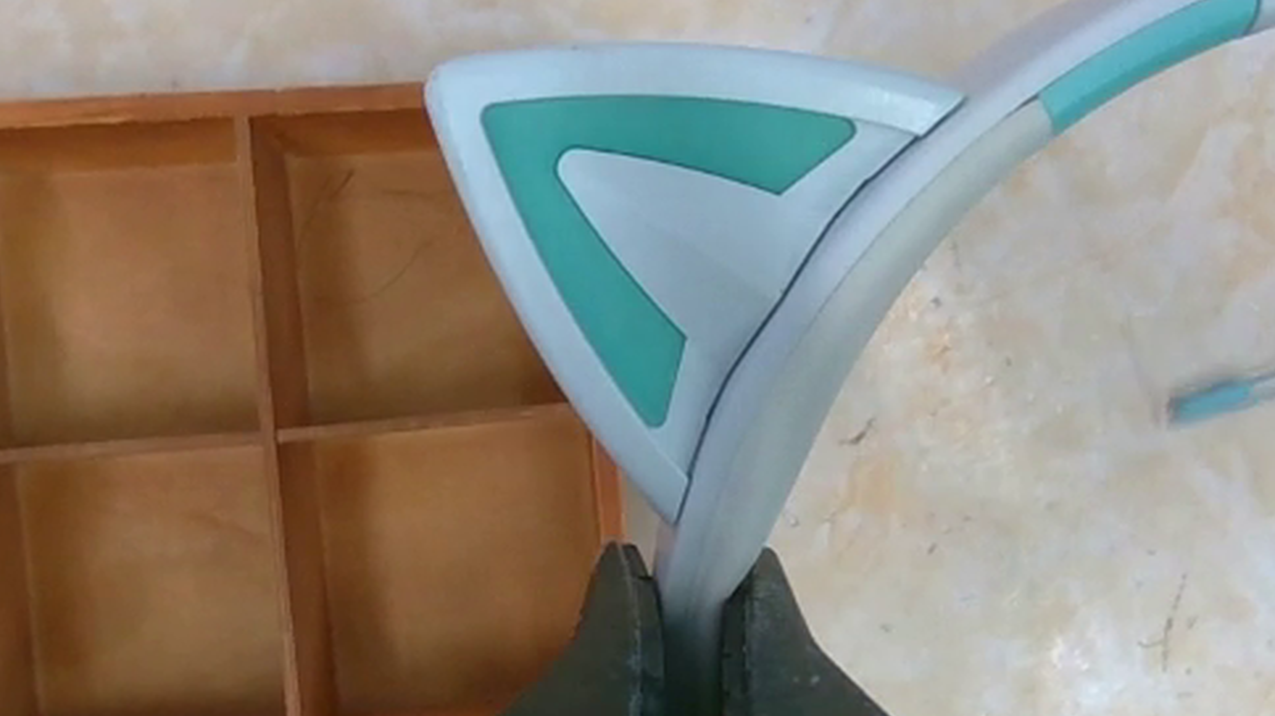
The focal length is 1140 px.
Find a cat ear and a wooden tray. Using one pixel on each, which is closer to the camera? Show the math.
Cat ear: pixel (657, 164), depth ≈ 11.4 cm
Wooden tray: pixel (162, 356), depth ≈ 32.9 cm
Compare the depths: 11.4 < 32.9
Answer: cat ear
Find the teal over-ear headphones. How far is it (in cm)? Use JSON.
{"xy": [720, 190], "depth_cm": 11.5}
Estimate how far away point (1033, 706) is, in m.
0.37
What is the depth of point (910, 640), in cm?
36.1
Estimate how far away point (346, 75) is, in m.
0.34
